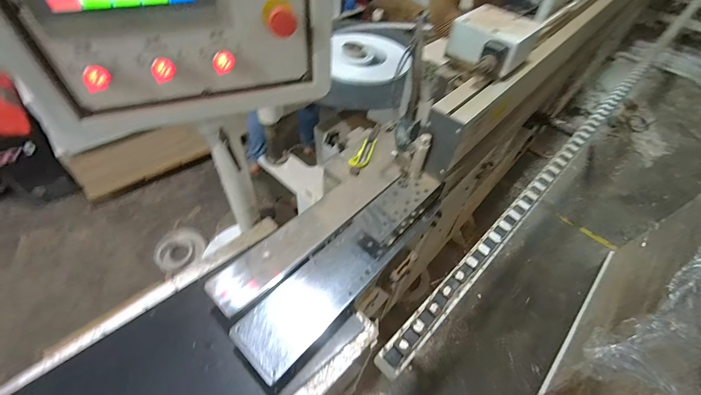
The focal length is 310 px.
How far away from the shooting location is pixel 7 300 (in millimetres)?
1426

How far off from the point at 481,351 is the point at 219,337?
4.005 feet

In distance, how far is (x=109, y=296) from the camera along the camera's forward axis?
1.468 meters

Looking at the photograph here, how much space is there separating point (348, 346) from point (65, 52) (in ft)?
2.135

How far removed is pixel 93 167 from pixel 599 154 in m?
3.143

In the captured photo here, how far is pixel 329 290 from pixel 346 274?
0.048 meters

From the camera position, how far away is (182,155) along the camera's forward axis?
1.814 m

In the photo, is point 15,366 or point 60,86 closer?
point 60,86

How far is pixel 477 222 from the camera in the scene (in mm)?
1678

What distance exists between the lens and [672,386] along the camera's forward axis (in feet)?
2.169

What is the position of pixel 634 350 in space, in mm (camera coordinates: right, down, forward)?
(724, 389, 791)

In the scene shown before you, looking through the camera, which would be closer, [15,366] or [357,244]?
[357,244]

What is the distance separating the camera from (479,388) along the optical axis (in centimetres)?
132.0

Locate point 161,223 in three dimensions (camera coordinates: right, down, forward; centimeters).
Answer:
(-105.3, 14.5, 172.5)

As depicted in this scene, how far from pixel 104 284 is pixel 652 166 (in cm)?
328.3

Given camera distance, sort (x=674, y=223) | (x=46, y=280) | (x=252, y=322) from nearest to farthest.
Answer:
(x=252, y=322)
(x=674, y=223)
(x=46, y=280)

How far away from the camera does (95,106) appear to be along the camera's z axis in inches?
17.08

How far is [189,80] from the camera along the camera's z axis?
0.464 meters

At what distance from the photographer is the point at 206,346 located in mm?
622

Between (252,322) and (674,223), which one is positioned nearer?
(252,322)

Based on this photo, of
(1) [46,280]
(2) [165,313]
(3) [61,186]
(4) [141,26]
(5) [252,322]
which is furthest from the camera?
(3) [61,186]

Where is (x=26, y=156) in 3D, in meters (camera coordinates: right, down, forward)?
(-1.650, -0.210, 1.578)

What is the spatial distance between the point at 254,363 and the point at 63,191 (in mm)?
1941
